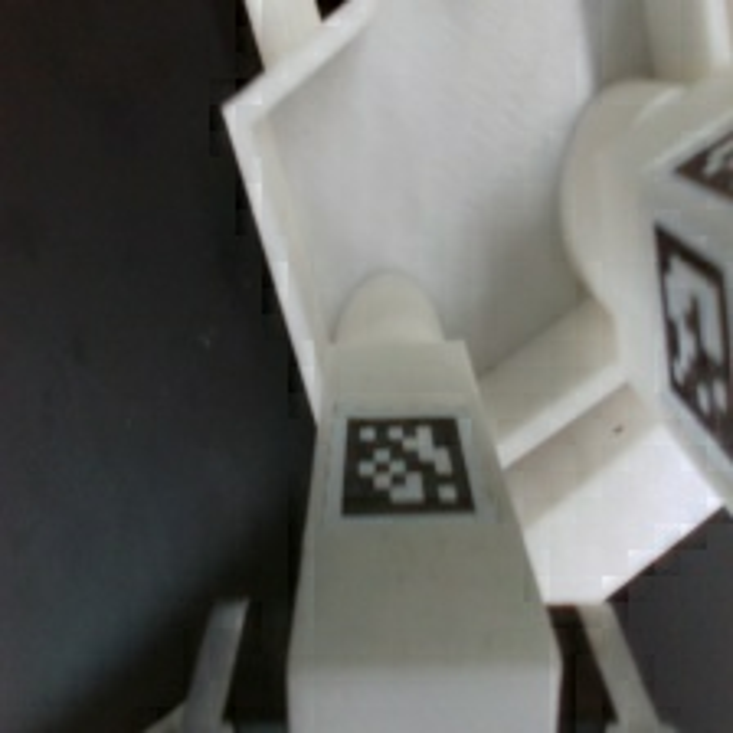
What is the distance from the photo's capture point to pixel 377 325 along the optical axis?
12.7 centimetres

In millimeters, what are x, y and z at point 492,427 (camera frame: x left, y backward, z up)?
(-31, -132, -10)

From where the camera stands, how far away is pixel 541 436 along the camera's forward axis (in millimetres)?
126

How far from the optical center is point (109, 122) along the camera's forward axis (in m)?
0.136

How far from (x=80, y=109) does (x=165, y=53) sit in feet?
0.080

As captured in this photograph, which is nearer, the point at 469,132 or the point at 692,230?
the point at 692,230

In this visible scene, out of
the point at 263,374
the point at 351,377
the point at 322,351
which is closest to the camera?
the point at 351,377

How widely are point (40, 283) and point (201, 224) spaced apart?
1.82 inches

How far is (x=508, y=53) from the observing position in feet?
0.437

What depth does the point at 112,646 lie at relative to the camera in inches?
6.57

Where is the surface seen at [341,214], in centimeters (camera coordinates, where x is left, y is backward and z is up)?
(0.8, -14.0, 2.2)

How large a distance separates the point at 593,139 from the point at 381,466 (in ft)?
0.253

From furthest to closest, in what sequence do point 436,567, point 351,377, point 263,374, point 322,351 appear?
point 263,374
point 322,351
point 351,377
point 436,567

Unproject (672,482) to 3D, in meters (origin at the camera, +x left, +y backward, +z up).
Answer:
(-0.075, -0.129, -0.017)

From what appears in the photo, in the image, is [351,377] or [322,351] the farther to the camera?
[322,351]

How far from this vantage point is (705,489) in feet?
0.425

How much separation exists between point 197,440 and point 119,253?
0.036 m

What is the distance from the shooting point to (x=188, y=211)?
141 mm

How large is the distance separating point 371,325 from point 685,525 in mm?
84

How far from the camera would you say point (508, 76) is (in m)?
0.134

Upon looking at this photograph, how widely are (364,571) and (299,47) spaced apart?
0.223ft

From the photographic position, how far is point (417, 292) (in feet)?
0.461

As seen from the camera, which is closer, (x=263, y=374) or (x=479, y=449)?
(x=479, y=449)
